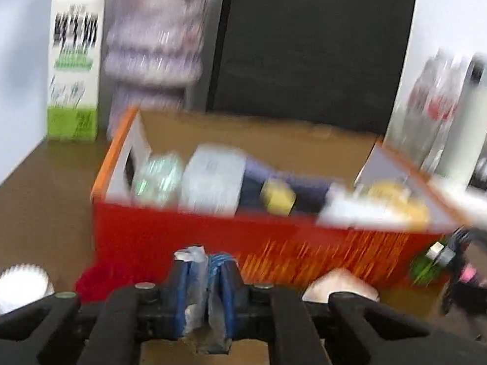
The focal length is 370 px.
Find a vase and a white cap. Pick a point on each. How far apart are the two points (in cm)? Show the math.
Vase: pixel (157, 12), depth ≈ 40.8 cm
White cap: pixel (20, 285), depth ≈ 22.2 cm
Gap across the image ≈ 28.2 cm
Depth gap = 40.8 − 22.2 = 18.6 cm
Distance = √(gap across the image² + depth gap²) = √(28.2² + 18.6²) = 33.8 cm
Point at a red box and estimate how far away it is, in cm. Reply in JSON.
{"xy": [289, 250], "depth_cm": 25.8}
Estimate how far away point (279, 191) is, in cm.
32.0
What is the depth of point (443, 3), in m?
0.508
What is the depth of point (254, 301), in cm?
10.5
